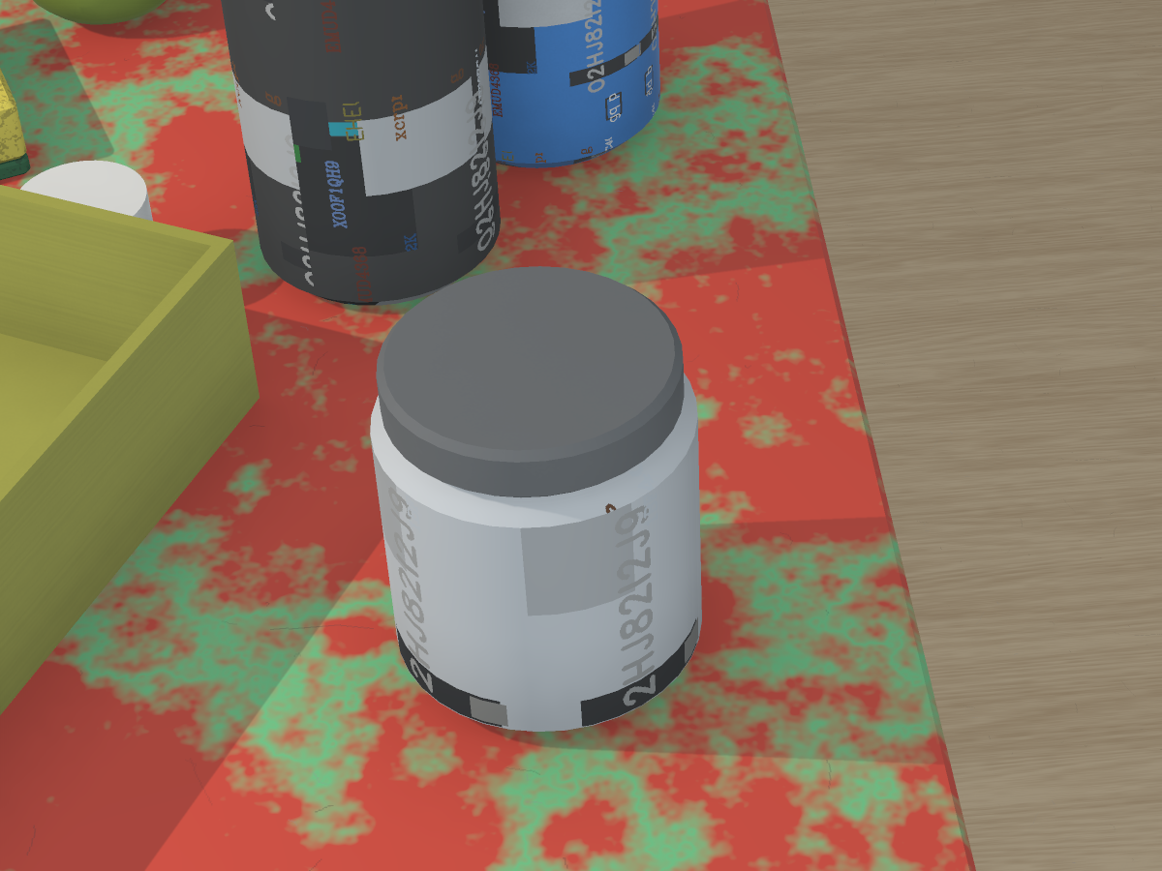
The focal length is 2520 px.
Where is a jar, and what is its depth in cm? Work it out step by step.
Location: (539, 497)
Edges: (530, 267), (541, 731)
Span in pixels = √((541 − 530)² + (731 − 267)²) = 464 px
Physical span ≈ 11.9 cm
Distance = focal length × physical span ÷ span in pixels = 2520 × 11.9 ÷ 464 = 64.6 cm
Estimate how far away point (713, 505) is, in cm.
71.9
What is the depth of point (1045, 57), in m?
2.160
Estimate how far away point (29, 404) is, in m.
0.762
